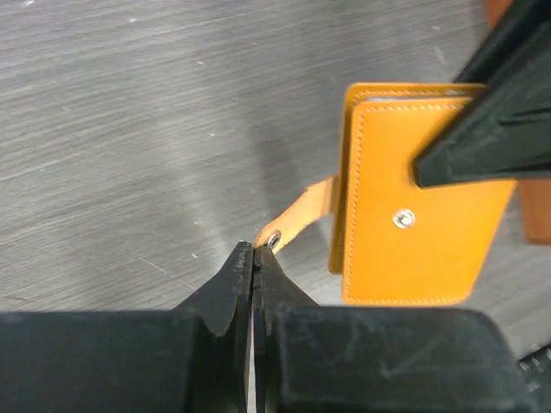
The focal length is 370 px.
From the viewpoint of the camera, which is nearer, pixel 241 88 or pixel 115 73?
pixel 115 73

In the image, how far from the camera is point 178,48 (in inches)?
10.24

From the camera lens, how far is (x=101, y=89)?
24.3cm

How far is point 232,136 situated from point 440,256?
0.16m

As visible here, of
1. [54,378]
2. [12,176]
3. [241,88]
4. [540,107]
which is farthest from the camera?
[241,88]

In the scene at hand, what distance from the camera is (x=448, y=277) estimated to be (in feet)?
0.59

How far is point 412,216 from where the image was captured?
165 millimetres

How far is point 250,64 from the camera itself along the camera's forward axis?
27.5 cm

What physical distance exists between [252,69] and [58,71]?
132 millimetres

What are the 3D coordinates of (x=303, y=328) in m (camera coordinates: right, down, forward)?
(0.002, 0.011, 0.033)

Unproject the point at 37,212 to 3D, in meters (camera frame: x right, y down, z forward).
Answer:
(-0.150, 0.004, 0.226)

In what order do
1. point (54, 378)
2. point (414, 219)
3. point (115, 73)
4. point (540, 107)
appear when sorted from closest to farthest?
point (54, 378)
point (540, 107)
point (414, 219)
point (115, 73)

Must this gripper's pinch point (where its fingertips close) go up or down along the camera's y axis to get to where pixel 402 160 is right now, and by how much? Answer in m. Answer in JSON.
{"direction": "up", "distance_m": 0.037}

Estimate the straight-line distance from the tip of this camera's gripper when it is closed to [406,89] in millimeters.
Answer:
90

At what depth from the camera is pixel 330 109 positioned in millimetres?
290

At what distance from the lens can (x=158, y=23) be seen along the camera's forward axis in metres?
0.26

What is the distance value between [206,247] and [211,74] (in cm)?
12.4

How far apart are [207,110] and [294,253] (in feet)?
0.39

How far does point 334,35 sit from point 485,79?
17.0 centimetres

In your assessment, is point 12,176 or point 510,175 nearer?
point 510,175

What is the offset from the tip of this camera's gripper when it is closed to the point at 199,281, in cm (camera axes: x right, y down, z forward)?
(-4.2, 3.3, 10.2)

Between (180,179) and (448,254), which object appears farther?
(180,179)

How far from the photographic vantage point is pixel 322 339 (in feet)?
0.11

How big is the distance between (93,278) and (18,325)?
0.22m

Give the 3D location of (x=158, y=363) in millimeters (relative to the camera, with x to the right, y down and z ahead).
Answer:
(-10, 13, 31)

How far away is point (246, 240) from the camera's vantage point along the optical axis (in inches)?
10.34

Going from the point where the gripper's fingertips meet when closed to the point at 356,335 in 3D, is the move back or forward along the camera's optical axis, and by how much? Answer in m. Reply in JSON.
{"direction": "back", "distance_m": 0.116}
